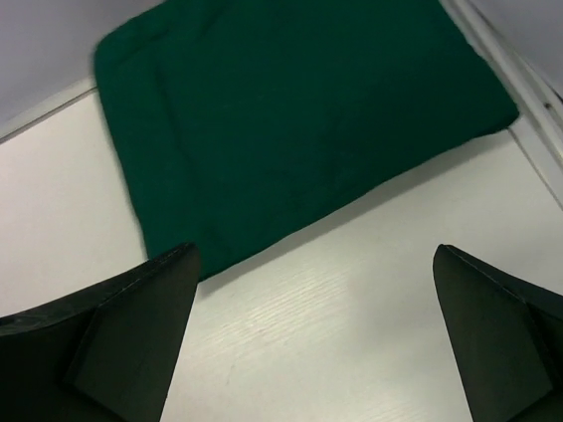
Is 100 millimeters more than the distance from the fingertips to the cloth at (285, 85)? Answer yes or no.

no

